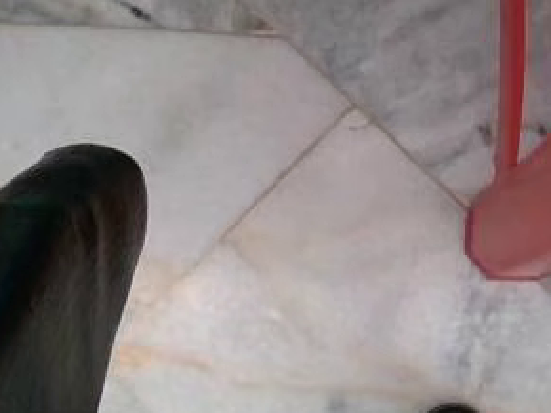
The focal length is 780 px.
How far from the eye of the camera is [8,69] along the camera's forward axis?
28.49 inches

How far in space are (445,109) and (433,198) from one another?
79mm

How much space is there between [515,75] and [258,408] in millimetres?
341

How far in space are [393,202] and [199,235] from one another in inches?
6.68

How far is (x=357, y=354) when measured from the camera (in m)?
0.653

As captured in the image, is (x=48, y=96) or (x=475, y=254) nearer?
(x=475, y=254)

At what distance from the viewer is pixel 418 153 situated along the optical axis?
0.661 metres

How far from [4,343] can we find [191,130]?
0.634 metres

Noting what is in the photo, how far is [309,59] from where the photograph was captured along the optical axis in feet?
2.240

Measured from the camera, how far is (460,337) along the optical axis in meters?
0.642

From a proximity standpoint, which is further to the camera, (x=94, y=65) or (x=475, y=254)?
(x=94, y=65)

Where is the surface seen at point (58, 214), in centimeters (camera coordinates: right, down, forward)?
(-2.2, 0.1, 8.0)

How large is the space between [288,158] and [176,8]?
0.176m

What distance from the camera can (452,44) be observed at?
0.666 meters

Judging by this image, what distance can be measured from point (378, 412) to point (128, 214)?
1.903 feet

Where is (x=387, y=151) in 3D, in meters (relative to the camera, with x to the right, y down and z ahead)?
(0.097, -0.048, 0.666)

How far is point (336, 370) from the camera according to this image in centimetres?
65.4

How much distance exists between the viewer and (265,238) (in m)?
0.673

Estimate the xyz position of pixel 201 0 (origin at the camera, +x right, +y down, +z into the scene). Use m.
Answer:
(-0.068, -0.188, 0.703)

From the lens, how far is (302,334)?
66.1 centimetres
